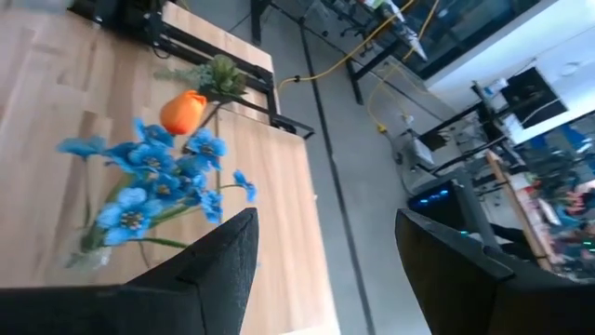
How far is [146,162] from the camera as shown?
21.7 cm

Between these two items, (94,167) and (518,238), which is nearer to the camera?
(94,167)

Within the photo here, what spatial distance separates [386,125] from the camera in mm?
3611

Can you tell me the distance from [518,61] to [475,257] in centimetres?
568.5

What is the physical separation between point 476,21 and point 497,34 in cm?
36.4

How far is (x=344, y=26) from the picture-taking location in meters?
3.84

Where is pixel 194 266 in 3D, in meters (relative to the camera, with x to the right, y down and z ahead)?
(-0.023, 0.021, 0.064)

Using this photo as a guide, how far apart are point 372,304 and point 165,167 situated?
214.0 cm

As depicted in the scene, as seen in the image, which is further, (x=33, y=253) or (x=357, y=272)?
(x=357, y=272)

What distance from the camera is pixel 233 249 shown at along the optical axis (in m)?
0.08

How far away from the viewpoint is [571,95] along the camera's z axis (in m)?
4.24

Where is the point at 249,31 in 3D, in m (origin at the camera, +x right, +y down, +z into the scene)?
(-0.467, -1.164, 2.576)

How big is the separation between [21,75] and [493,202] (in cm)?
344.1

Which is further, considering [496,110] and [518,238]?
[496,110]

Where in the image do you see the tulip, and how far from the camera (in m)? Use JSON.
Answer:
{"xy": [182, 110], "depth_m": 0.269}

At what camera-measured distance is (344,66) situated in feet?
11.77

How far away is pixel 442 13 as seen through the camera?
4.45m

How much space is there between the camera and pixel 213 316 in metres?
0.07
